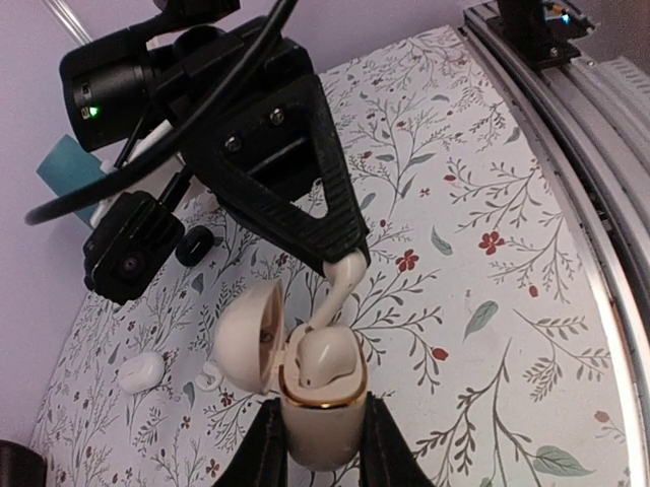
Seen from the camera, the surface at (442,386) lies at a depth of 17.9 centimetres.
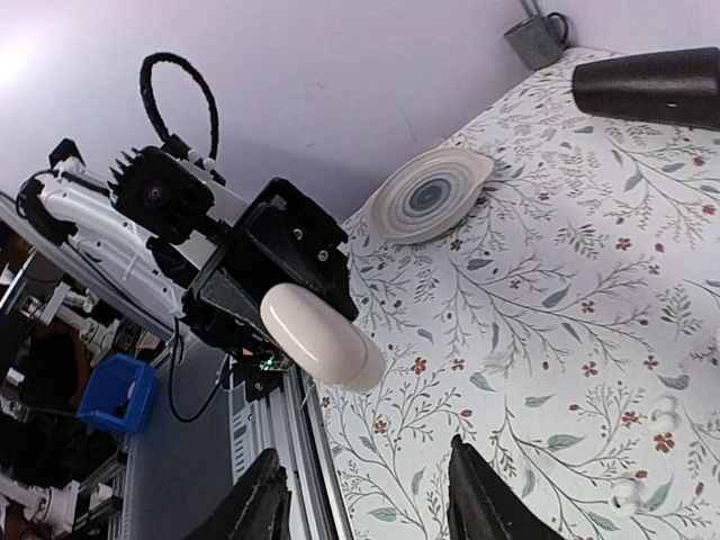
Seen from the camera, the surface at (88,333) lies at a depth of 111.1 centimetres.
